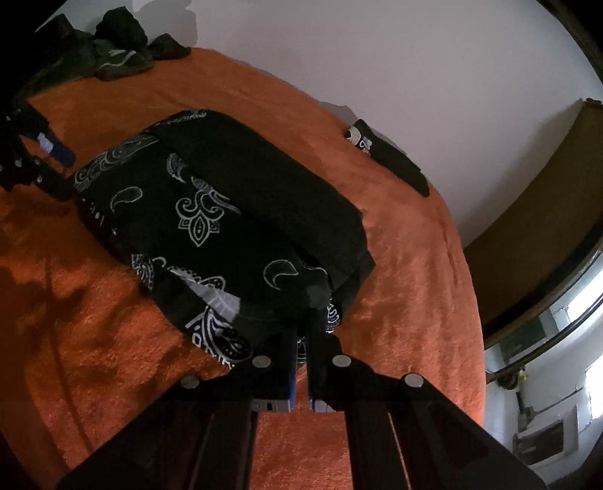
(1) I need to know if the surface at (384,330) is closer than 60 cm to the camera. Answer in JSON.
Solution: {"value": true}
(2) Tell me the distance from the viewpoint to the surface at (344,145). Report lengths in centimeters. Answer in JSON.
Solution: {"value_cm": 59}
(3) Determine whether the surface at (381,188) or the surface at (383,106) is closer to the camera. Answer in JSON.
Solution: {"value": "surface at (381,188)"}
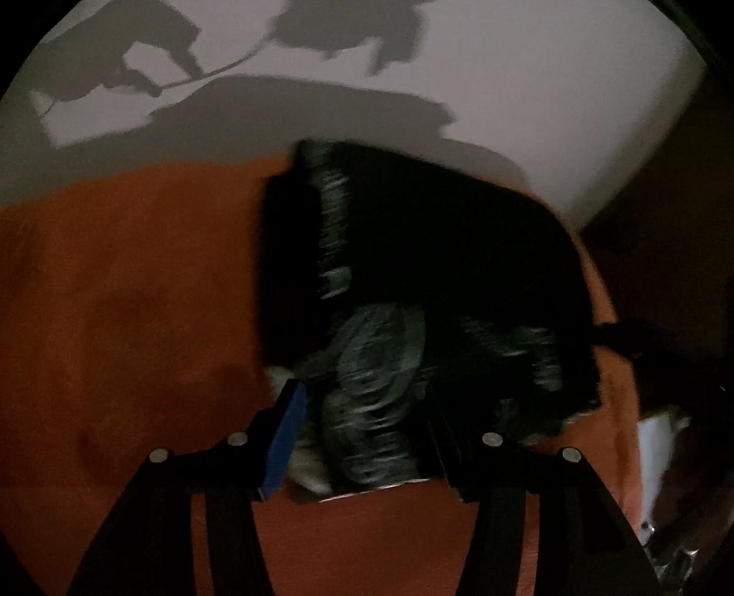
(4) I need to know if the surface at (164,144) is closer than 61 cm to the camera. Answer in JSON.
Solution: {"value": true}
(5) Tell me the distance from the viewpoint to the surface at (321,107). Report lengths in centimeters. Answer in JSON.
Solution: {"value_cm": 34}
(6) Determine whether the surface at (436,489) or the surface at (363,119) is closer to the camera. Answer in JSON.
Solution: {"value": "surface at (436,489)"}
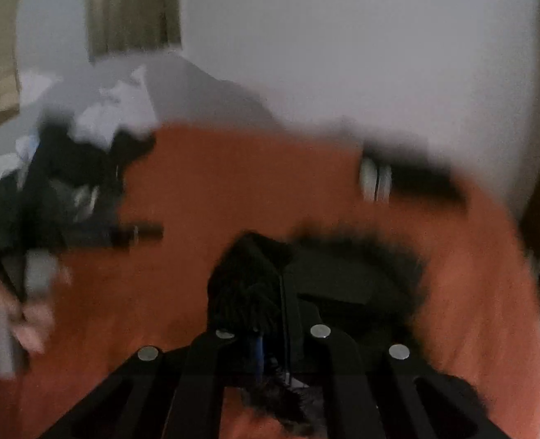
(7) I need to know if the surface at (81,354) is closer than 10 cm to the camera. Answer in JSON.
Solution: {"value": false}
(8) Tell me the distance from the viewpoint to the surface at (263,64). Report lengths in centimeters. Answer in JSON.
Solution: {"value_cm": 104}
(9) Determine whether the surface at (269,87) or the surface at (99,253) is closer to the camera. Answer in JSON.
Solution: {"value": "surface at (99,253)"}
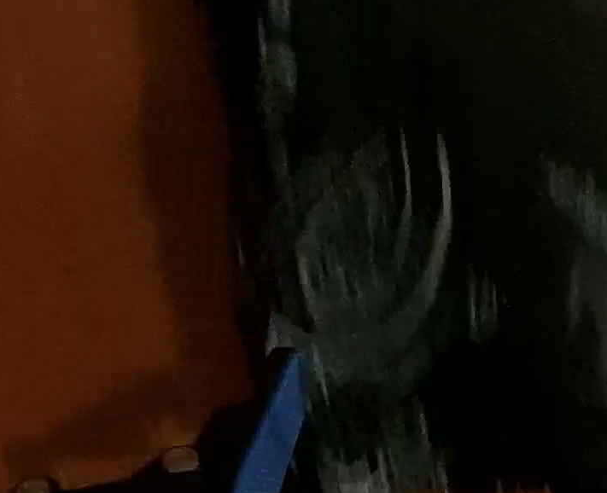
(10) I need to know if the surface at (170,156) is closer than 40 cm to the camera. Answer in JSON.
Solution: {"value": true}
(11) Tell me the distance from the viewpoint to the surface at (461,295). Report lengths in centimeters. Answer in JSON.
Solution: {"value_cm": 14}
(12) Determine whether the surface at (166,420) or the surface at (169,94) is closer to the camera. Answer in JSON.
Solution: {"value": "surface at (166,420)"}
